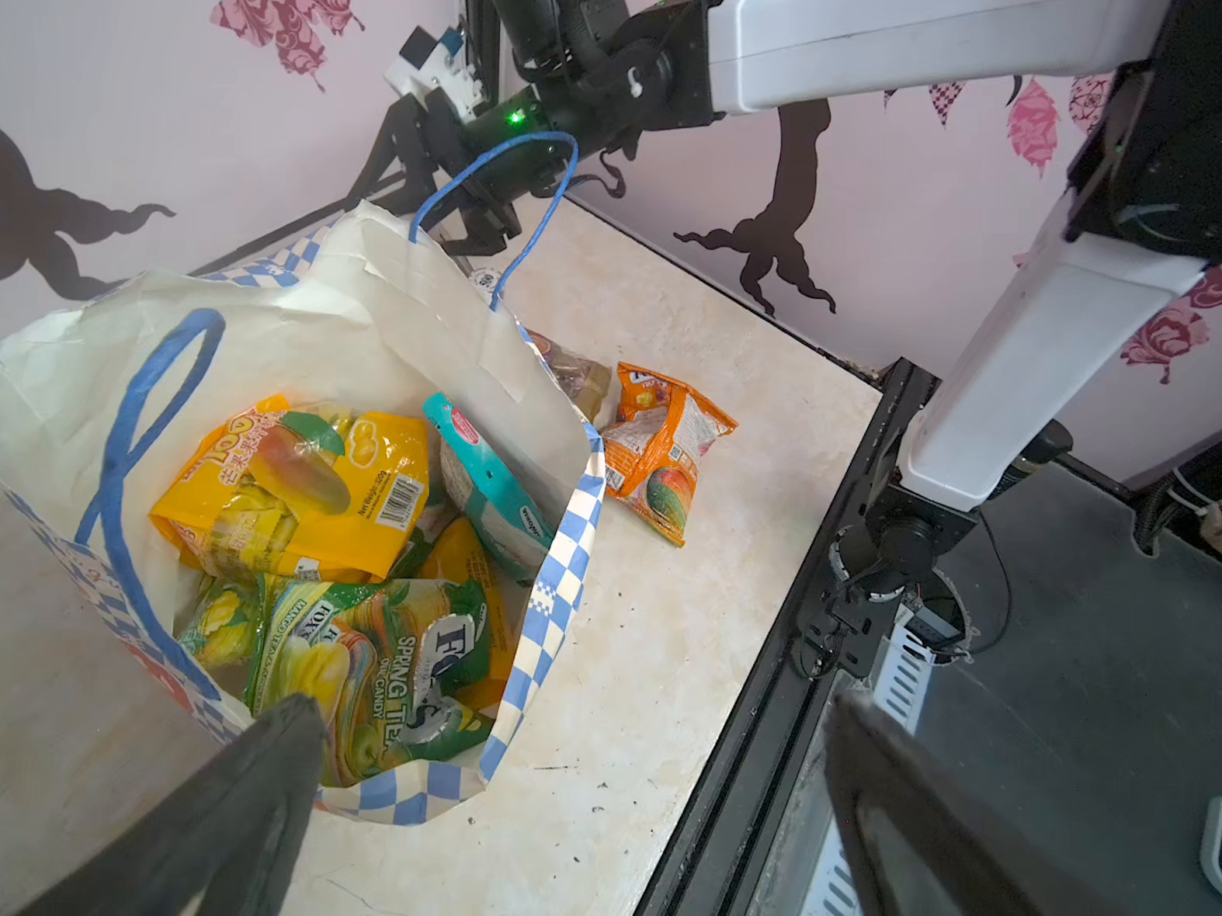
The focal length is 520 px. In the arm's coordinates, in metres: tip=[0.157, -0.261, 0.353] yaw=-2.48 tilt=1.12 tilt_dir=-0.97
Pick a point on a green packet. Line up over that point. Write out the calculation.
Green packet: pixel (375, 649)
Going straight down, the gripper lands at: (507, 823)
Offset right in the image ≈ -0.090 m
Offset up in the image ≈ 0.080 m
Image right, in the arm's axes = (cos(yaw), sin(yaw)) = (cos(-2.48), sin(-2.48)) = (-0.789, -0.614)
Image up, in the arm's axes = (-sin(yaw), cos(yaw)) = (0.614, -0.789)
Move = offset right * image right + offset up * image up = -0.090 * (-0.789, -0.614) + 0.080 * (0.614, -0.789) = (0.120, -0.008) m
Target = tip + move = (0.157, -0.261) + (0.120, -0.008) = (0.277, -0.269) m
Length of the move = sqrt(0.120^2 + (-0.008)^2) = 0.120 m
Lined up before the move (within 0.02 m)? 0.120 >= 0.02, so no
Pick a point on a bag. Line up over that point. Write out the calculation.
Bag: pixel (365, 325)
Going straight down, the gripper lands at: (507, 823)
Offset right in the image ≈ -0.124 m
Offset up in the image ≈ 0.273 m
Image right, in the arm's axes = (cos(yaw), sin(yaw)) = (cos(-2.48), sin(-2.48)) = (-0.789, -0.614)
Image up, in the arm's axes = (-sin(yaw), cos(yaw)) = (0.614, -0.789)
Move = offset right * image right + offset up * image up = -0.124 * (-0.789, -0.614) + 0.273 * (0.614, -0.789) = (0.265, -0.139) m
Target = tip + move = (0.157, -0.261) + (0.265, -0.139) = (0.422, -0.400) m
Length of the move = sqrt(0.265^2 + (-0.139)^2) = 0.299 m
Lined up before the move (within 0.02 m)? 0.299 >= 0.02, so no
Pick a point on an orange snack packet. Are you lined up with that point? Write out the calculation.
Orange snack packet: pixel (670, 422)
Going straight down, the gripper lands at: (507, 823)
Offset right in the image ≈ 0.135 m
Offset up in the image ≈ 0.285 m
Image right, in the arm's axes = (cos(yaw), sin(yaw)) = (cos(-2.48), sin(-2.48)) = (-0.789, -0.614)
Image up, in the arm's axes = (-sin(yaw), cos(yaw)) = (0.614, -0.789)
Move = offset right * image right + offset up * image up = 0.135 * (-0.789, -0.614) + 0.285 * (0.614, -0.789) = (0.068, -0.308) m
Target = tip + move = (0.157, -0.261) + (0.068, -0.308) = (0.225, -0.569) m
Length of the move = sqrt(0.068^2 + (-0.308)^2) = 0.315 m
Lined up (within 0.02 m)? 0.315 >= 0.02, so no
